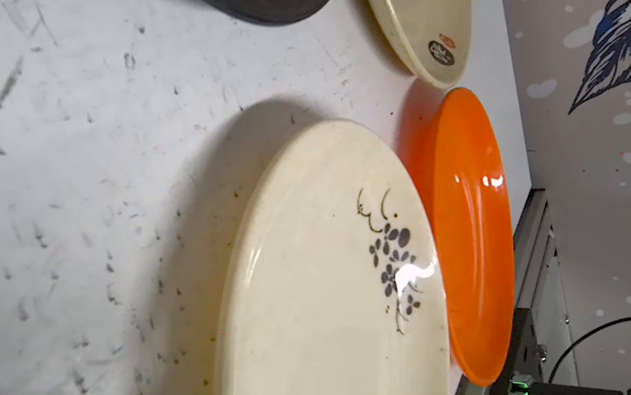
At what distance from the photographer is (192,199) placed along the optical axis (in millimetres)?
129

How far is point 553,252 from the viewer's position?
623 mm

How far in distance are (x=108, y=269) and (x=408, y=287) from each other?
0.147 meters

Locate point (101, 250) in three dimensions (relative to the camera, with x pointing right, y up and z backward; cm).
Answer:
(-4.7, -1.1, -10.3)

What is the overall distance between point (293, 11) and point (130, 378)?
10.1cm

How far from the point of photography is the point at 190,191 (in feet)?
0.422

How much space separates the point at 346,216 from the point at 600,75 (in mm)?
469

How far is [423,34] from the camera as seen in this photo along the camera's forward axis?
29.5cm

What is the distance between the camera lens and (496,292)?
1.067 ft

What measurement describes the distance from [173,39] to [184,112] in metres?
0.018

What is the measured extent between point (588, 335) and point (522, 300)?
24.9cm

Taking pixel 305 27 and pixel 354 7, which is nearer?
pixel 305 27

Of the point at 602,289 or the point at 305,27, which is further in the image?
the point at 602,289

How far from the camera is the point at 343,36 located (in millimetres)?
216

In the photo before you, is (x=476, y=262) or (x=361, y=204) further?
(x=476, y=262)

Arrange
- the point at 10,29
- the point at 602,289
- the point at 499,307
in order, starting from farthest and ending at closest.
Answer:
the point at 602,289 → the point at 499,307 → the point at 10,29

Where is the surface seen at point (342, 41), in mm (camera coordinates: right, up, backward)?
(9, 60, -216)

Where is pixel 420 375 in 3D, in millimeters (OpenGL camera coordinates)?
(42, -70, -222)

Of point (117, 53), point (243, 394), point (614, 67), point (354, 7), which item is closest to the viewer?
point (117, 53)

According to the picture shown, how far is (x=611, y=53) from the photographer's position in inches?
21.64

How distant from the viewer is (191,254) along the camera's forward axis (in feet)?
0.416

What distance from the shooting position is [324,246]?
180 mm

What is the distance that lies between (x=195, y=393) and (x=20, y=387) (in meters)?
0.048
